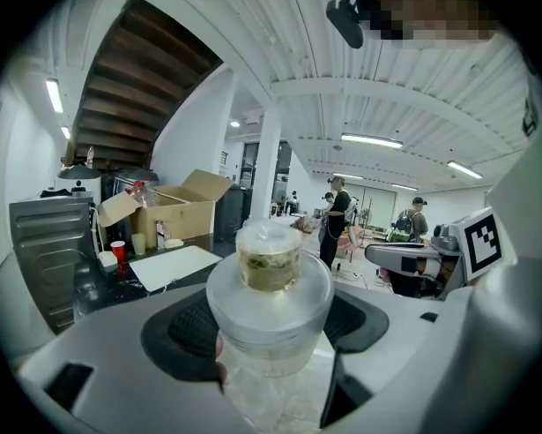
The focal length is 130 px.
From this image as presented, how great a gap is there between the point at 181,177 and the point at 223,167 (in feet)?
23.439

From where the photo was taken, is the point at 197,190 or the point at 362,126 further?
the point at 362,126

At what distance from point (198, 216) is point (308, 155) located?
4.701 m

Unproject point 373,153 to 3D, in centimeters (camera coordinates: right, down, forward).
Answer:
(296.8, -184.4, 307.8)

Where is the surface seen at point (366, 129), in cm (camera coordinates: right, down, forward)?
(193.4, -180.0, 206.6)

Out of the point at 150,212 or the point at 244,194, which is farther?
the point at 244,194

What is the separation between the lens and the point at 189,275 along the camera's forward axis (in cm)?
51.4

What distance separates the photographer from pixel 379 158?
126.70 inches

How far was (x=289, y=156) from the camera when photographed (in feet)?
18.861

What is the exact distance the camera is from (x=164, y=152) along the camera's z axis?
1.643 metres

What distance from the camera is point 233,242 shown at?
1.011m

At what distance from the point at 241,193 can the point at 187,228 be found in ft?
3.554

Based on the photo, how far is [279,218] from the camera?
10.185ft

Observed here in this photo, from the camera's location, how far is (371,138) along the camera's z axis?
1826 millimetres

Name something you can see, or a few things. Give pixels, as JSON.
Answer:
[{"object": "bottle", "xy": [270, 260]}]

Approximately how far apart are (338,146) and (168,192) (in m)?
3.152

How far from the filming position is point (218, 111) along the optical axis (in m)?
1.171

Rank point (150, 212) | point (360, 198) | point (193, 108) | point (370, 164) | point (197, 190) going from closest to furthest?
point (150, 212) < point (197, 190) < point (193, 108) < point (370, 164) < point (360, 198)
